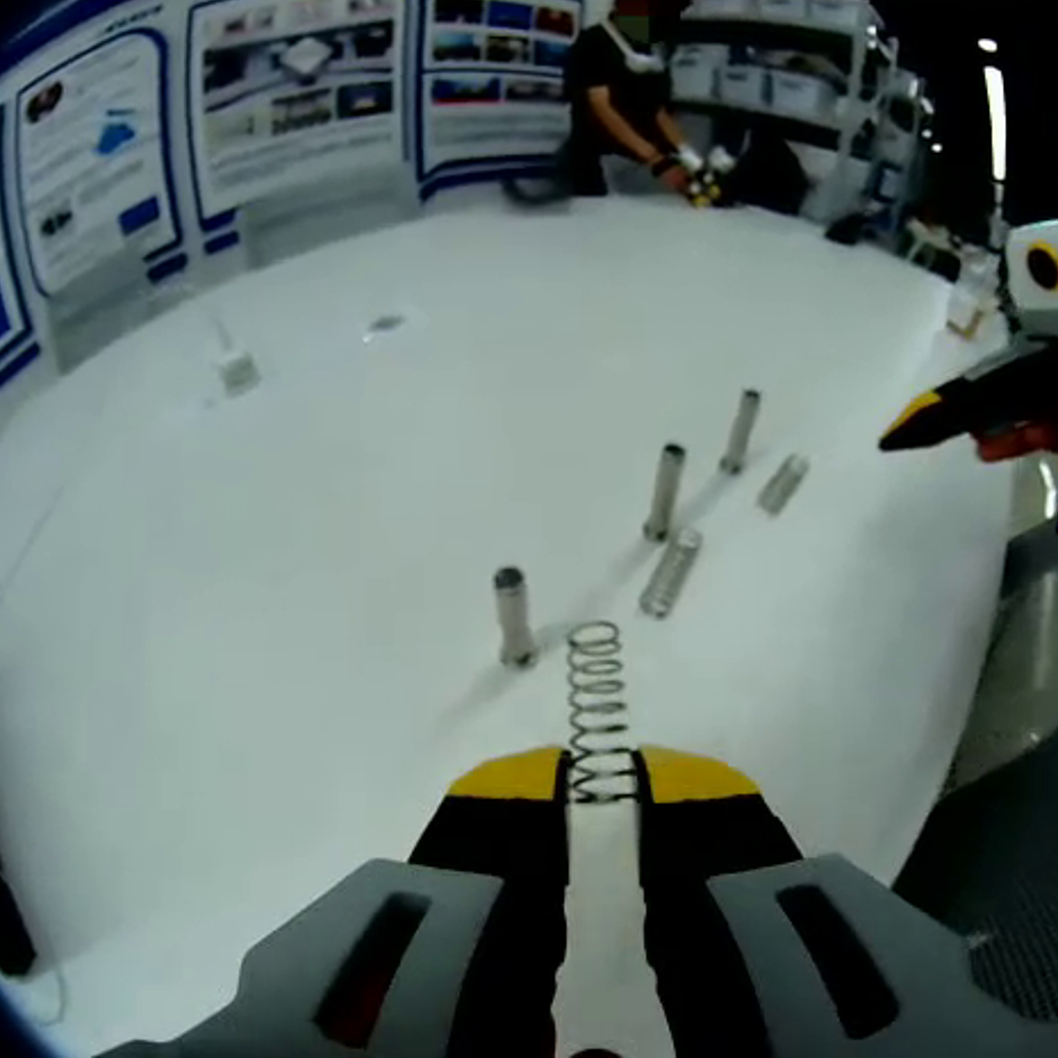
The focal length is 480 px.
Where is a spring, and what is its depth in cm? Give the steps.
Pixel: (585, 658)
Edge pixels: (570, 713), (625, 711)
Size in the image = sqrt((625 - 570)^2 + (713 - 711)^2) = 55 px
Physical size ≈ 2.3 cm
Depth = focal length * physical size / size in the image = 480 * 2.3 / 55 = 20.1 cm
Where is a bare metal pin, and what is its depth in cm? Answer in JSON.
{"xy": [731, 465], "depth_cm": 30.7}
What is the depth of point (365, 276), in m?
0.593
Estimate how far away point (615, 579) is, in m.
0.246
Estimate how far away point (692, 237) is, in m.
0.843
